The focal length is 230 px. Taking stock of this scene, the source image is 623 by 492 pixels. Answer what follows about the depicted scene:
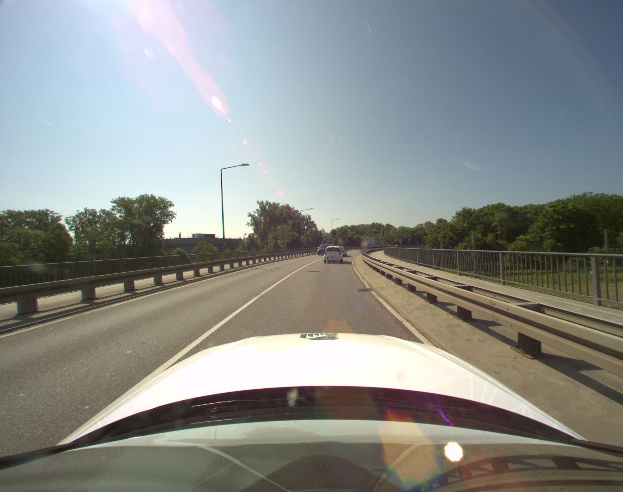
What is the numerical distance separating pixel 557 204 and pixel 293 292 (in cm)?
10837

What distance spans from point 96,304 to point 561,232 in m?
107

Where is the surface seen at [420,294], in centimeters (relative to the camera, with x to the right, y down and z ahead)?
(281, 132, 624)

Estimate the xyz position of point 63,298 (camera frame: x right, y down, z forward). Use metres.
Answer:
(-7.44, 1.56, 6.88)

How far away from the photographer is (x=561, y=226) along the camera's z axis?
243 ft

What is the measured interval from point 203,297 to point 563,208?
108793mm

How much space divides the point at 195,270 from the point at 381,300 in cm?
971

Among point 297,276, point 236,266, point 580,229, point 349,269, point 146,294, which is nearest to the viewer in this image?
point 146,294

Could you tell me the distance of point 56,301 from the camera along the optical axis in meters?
6.40

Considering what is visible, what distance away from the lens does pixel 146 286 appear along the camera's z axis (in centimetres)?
859

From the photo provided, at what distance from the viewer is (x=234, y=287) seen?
8616 mm

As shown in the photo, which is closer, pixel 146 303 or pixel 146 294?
pixel 146 303

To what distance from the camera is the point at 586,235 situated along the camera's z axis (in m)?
73.5

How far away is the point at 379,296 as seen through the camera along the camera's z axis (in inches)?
261

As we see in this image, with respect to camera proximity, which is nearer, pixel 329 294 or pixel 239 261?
pixel 329 294

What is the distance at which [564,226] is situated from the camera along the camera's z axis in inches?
2882

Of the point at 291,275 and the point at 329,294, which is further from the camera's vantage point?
the point at 291,275

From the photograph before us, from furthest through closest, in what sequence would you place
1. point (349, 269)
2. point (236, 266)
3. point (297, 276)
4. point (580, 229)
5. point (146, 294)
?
point (580, 229)
point (236, 266)
point (349, 269)
point (297, 276)
point (146, 294)

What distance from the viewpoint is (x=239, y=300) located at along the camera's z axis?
21.0 feet

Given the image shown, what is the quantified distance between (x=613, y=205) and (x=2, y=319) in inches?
5207

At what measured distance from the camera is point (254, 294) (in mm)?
7359

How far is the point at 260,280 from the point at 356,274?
4690 mm

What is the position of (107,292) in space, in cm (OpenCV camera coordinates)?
(-666, 153, 746)
